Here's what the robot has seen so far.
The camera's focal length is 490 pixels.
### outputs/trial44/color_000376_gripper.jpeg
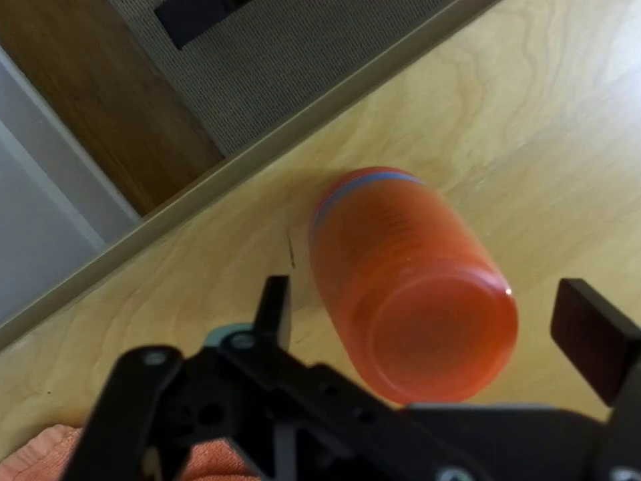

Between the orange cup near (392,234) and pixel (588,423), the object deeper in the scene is the orange cup near (392,234).
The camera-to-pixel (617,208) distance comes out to 272 mm.
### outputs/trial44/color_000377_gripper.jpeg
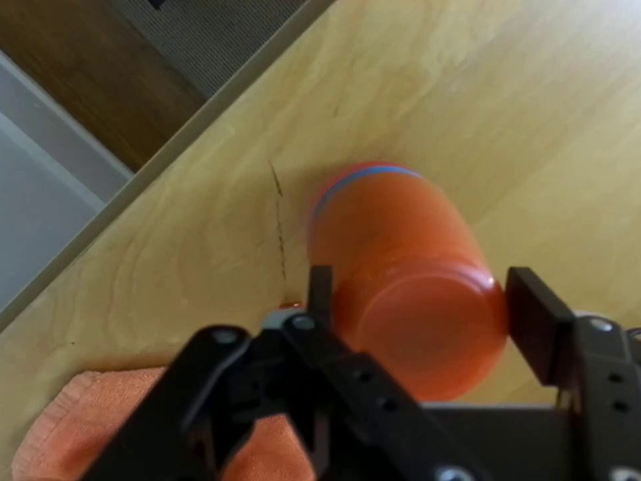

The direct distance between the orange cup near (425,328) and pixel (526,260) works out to 177 mm.
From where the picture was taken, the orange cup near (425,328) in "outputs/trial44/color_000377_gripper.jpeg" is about 155 mm away.
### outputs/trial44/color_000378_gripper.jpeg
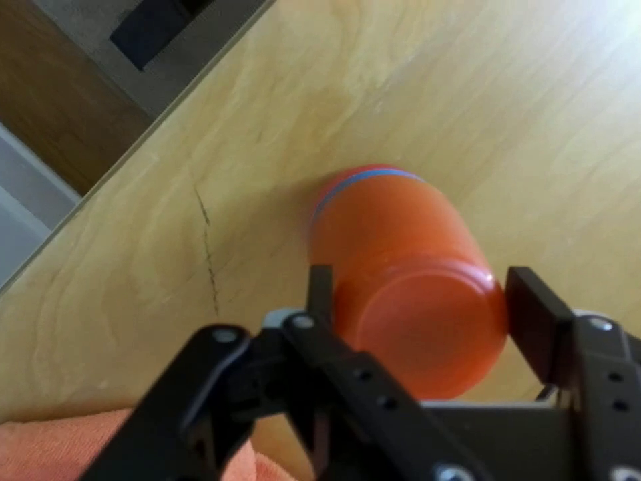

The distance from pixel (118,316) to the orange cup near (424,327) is 198 mm.
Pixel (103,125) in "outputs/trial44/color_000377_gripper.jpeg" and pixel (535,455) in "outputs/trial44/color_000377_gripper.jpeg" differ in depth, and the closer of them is pixel (535,455) in "outputs/trial44/color_000377_gripper.jpeg".
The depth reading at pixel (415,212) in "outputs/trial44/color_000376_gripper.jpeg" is 184 mm.
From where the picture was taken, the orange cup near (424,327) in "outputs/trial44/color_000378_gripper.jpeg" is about 156 mm away.
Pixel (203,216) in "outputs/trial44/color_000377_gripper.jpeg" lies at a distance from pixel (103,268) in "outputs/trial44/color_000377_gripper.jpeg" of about 68 mm.
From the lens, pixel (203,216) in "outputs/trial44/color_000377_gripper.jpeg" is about 283 mm away.
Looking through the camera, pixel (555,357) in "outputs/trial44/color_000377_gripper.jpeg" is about 130 mm away.
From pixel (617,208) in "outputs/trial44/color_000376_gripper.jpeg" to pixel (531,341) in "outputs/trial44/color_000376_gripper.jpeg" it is 91 mm.
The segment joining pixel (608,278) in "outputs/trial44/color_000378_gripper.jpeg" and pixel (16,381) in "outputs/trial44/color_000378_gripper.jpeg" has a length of 358 mm.
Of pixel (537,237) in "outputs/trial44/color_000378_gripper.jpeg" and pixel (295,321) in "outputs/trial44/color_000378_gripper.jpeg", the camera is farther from pixel (537,237) in "outputs/trial44/color_000378_gripper.jpeg".
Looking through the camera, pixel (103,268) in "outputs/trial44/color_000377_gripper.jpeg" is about 292 mm away.
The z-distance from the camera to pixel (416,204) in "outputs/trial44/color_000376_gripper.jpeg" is 191 mm.
